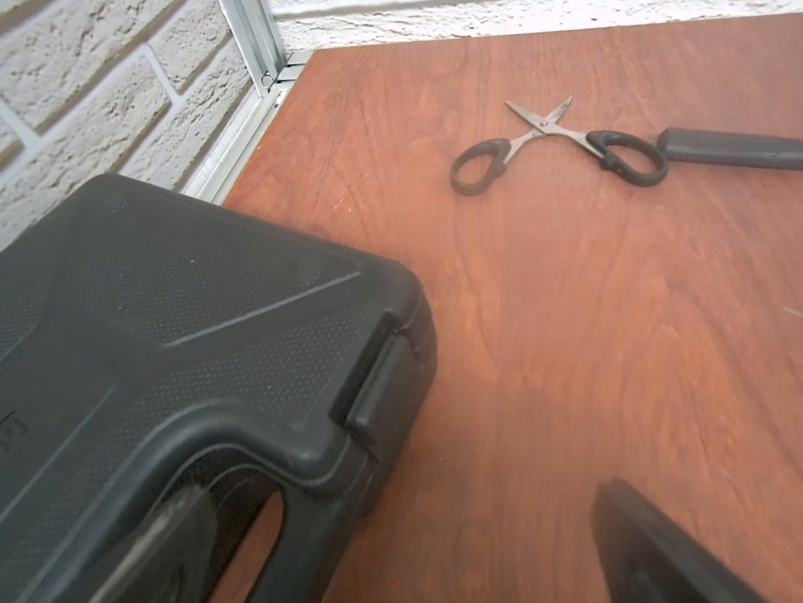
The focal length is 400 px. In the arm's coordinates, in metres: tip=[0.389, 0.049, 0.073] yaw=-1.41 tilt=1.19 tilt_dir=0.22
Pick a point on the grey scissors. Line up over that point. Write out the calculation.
Grey scissors: at (594, 141)
Where the gripper would land: (437, 538)
Gap right in the image ≈ 0.109 m
Gap up in the image ≈ 0.191 m
Image right, in the arm's axes = (cos(yaw), sin(yaw)) = (cos(-1.41), sin(-1.41)) = (0.160, -0.987)
Image up, in the arm's axes = (-sin(yaw), cos(yaw)) = (0.987, 0.160)
Move = gap right × image right + gap up × image up = 0.109 × (0.160, -0.987) + 0.191 × (0.987, 0.160) = (0.206, -0.077) m
Goal = tip + move = (0.389, 0.049) + (0.206, -0.077) = (0.595, -0.028) m
Length of the move = √(0.206² + (-0.077)²) = 0.220 m
Lined up to begin with (within 0.02 m)? 0.220 ≥ 0.02, so no
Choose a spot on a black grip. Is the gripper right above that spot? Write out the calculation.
Black grip: at (694, 146)
Where the gripper would land: (437, 538)
Gap right in the image ≈ 0.157 m
Gap up in the image ≈ 0.171 m
Image right, in the arm's axes = (cos(yaw), sin(yaw)) = (cos(-1.41), sin(-1.41)) = (0.160, -0.987)
Image up, in the arm's axes = (-sin(yaw), cos(yaw)) = (0.987, 0.160)
Move = gap right × image right + gap up × image up = 0.157 × (0.160, -0.987) + 0.171 × (0.987, 0.160) = (0.194, -0.128) m
Goal = tip + move = (0.389, 0.049) + (0.194, -0.128) = (0.583, -0.079) m
Length of the move = √(0.194² + (-0.128)²) = 0.232 m
Lined up (within 0.02 m)? 0.232 ≥ 0.02, so no
